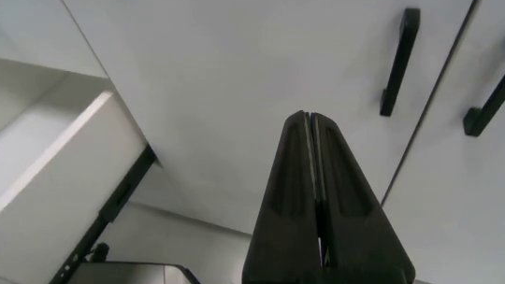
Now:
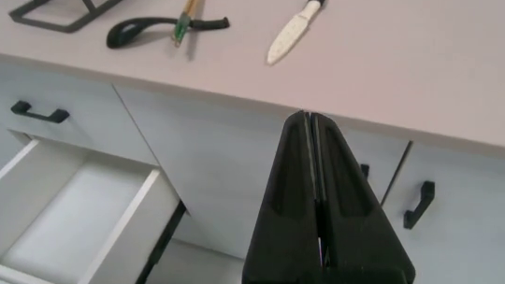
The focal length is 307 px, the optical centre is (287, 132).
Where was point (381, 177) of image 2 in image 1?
[432, 51]
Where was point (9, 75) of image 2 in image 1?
out of view
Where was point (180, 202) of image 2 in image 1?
[147, 147]
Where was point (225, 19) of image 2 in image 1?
out of view
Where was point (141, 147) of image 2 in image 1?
[75, 43]
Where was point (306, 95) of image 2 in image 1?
out of view
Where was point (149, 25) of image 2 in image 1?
out of view
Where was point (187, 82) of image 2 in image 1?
out of view
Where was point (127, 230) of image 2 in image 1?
[59, 165]
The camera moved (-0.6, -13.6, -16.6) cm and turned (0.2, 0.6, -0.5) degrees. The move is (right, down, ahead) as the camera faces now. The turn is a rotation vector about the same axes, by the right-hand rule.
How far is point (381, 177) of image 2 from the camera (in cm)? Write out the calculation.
Same point in image 1: (432, 51)
Lens distortion: small
Corrected for the turn = (432, 51) rotated by (-0.2, -0.6, 0.5) degrees = (429, 54)
Parallax in y = 54 − 177 = -123 px
Pixels from centre = 54 − 132 = -78 px
Depth = (focal length × move down − pixels from centre × move ahead) ÷ parallax = (307 × (-13.6) − (-78) × (-16.6)) ÷ (-123) = (-4175.2 − 1294.8) ÷ (-123) = -5470 ÷ (-123) = 44.5 cm
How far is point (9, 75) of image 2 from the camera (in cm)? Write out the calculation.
Same point in image 1: out of view, so can't triangulate
Depth ≈ 46.5 cm
